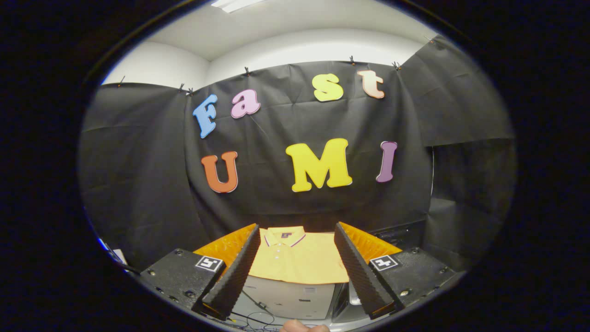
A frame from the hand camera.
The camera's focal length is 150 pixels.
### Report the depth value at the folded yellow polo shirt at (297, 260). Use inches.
14.1 inches

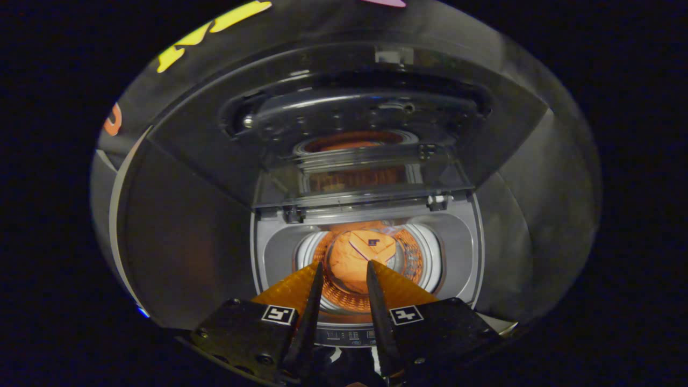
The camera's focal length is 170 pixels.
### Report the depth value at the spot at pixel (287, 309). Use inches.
3.0 inches

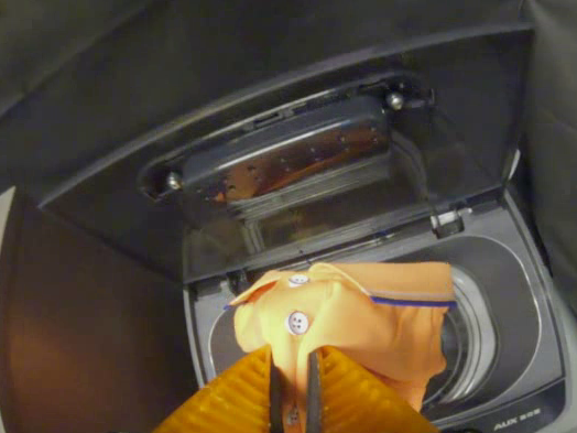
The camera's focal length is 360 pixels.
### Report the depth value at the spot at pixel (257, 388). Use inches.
3.8 inches

